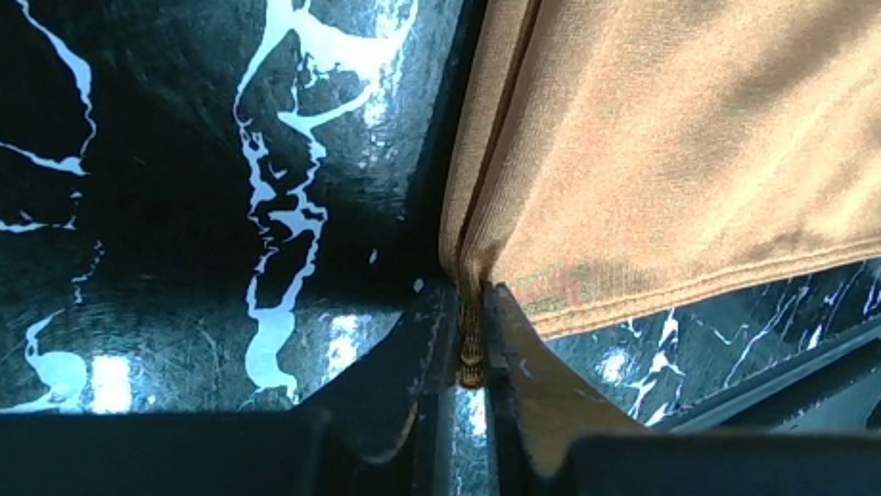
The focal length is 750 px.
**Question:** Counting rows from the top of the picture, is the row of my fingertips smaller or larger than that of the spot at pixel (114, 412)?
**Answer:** Smaller

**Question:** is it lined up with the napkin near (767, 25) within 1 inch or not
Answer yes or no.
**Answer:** No

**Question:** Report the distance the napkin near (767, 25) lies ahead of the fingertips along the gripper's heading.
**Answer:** Approx. 2.3 inches

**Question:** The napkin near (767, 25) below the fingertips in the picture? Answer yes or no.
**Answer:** No

